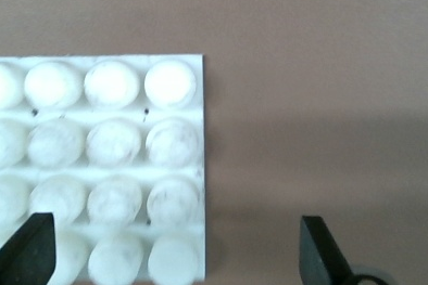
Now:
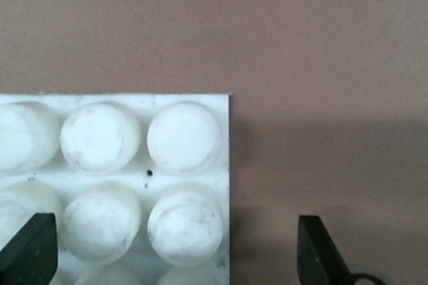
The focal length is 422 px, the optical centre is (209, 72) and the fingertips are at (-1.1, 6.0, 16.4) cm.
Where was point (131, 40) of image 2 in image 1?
[132, 17]
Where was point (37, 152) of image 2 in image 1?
[68, 95]
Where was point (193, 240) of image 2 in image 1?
[177, 152]
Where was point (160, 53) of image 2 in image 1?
[153, 26]
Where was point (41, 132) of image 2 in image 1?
[70, 81]
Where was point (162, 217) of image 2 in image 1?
[155, 136]
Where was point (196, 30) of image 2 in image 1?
[178, 9]
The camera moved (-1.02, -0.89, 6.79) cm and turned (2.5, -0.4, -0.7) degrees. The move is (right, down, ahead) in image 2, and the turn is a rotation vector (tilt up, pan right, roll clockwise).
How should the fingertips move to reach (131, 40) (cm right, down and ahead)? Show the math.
Same point in image 1: (132, 17)
Lens distortion: small
Without the rotation = (132, 17) rotated by (-2.5, 0.4, 0.7) degrees = (136, 35)
Parallax in x = 136 - 131 = 5 px, too small to triangulate
Depth by eye ≈ 17.5 cm
Right of the camera = (x - centre x) · depth / focal length = (131 - 209) · 17.5 / 422 = -3.2 cm
Down from the camera = (y - centre y) · depth / focal length = (40 - 72) · 17.5 / 422 = -1.3 cm
Offset = (right, down, depth) - fingertips = (-3.2, -1.3, 17.5) - (-1.1, 6.0, 16.4) = (-2.1, -7.3, 1.1) cm
Would the fingertips close on that exact spot? no
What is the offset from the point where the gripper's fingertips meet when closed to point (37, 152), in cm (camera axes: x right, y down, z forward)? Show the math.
Same point in image 1: (68, 95)
Lens distortion: small
Without the rotation = (68, 95) rotated by (-2.5, 0.4, 0.7) degrees = (70, 112)
Parallax in y = 112 - 152 = -40 px
Pixels from centre = 112 - 72 = 40 px
Depth = (focal length · move down - pixels from centre · move ahead) / parallax = (422 · (-0.89) - 40 · 6.79) / (-40) = (-375.58 - 271.6) / (-40) = -647.18 / (-40) = 16.2 cm
Right of the camera = (x - centre x) · depth / focal length = (37 - 209) · 16.2 / 422 = -6.6 cm
Down from the camera = (y - centre y) · depth / focal length = (152 - 72) · 16.2 / 422 = 3.1 cm
Offset = (right, down, depth) - fingertips = (-6.6, 3.1, 16.2) - (-1.1, 6.0, 16.4) = (-5.5, -2.9, -0.2) cm
Would the fingertips close on that exact spot? no
